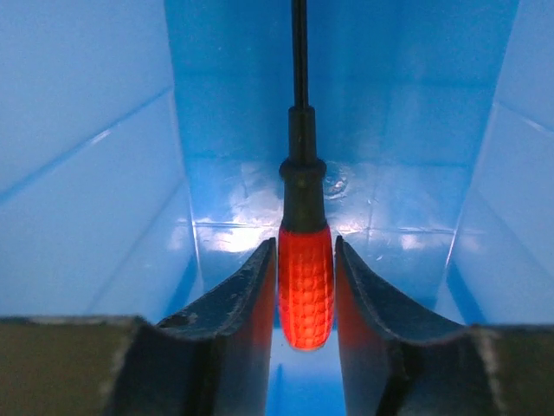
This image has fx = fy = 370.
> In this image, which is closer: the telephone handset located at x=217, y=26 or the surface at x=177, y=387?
Not found.
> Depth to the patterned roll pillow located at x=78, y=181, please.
Not in this picture.
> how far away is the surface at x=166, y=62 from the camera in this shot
142 mm.
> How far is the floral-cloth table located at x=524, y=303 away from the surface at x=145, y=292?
Not visible.
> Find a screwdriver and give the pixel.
x=305, y=285
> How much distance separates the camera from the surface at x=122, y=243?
114 mm.
